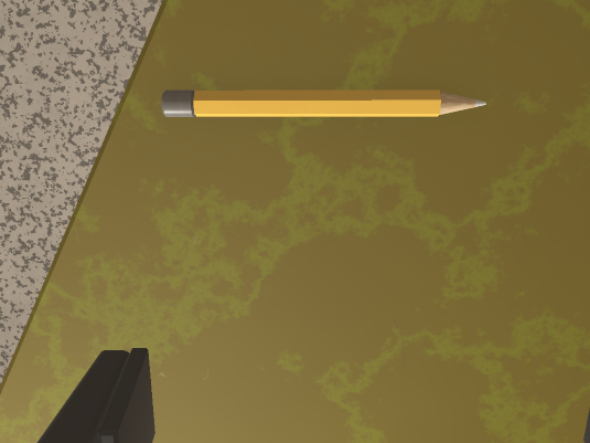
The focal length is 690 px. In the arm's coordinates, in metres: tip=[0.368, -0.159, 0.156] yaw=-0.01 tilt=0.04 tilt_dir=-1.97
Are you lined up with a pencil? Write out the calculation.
Pencil: at (313, 103)
Spot straight below the gripper: (341, 81)
Gap right in the image ≈ -0.011 m
Gap up in the image ≈ -0.006 m
Image right, in the arm's axes = (cos(yaw), sin(yaw)) = (cos(-0.01), sin(-0.01)) = (1.000, -0.010)
Image up, in the arm's axes = (-sin(yaw), cos(yaw)) = (0.010, 1.000)
Move = gap right × image right + gap up × image up = -0.011 × (1.000, -0.010) + (-0.006) × (0.010, 1.000) = (-0.011, -0.006) m
New position = tip + move = (0.368, -0.159) + (-0.011, -0.006) = (0.357, -0.165) m
Length of the move = √((-0.011)² + (-0.006)²) = 0.013 m
Lined up (within 0.02 m)? 0.013 < 0.02, so yes
